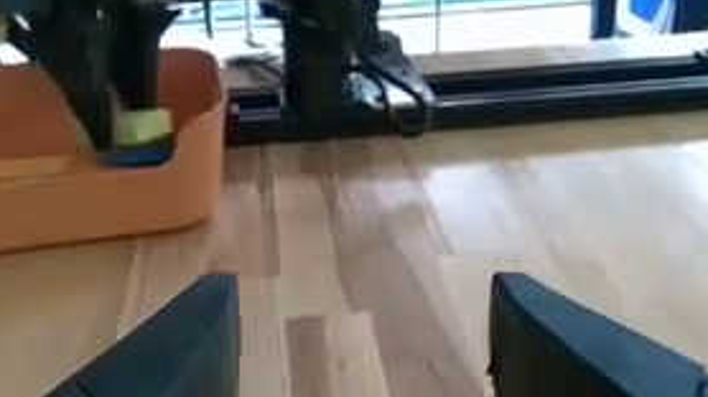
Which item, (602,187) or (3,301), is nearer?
(3,301)

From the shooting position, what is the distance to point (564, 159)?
59.0 cm

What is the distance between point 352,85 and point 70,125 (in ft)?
0.71

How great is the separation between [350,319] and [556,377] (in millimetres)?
347

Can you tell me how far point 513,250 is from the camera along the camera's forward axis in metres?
0.48

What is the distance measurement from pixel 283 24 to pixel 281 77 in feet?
0.22

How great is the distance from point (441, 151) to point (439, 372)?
24.0 centimetres

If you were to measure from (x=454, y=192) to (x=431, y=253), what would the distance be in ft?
0.24

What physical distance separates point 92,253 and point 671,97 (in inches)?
17.66

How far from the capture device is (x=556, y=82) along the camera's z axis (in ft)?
2.22

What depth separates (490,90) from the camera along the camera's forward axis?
672 mm

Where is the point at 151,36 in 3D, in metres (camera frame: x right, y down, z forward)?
(-0.119, -0.095, 0.475)

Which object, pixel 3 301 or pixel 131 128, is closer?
pixel 3 301

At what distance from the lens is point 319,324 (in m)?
0.42

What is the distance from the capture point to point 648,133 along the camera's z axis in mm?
621

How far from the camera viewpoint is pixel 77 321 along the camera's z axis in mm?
429

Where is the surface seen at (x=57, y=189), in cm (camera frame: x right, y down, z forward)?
(-17.3, -0.5, 46.9)

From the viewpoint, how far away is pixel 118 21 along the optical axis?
46.0 centimetres

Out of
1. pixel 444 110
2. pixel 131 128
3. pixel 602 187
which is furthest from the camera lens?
pixel 444 110

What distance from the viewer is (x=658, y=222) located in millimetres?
510

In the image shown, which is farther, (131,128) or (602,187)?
(602,187)

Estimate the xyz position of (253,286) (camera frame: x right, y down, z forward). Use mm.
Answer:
(-56, 48, 456)

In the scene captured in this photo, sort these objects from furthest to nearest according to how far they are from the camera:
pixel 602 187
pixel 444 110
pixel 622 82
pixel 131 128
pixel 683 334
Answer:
pixel 622 82 > pixel 444 110 > pixel 602 187 > pixel 131 128 > pixel 683 334
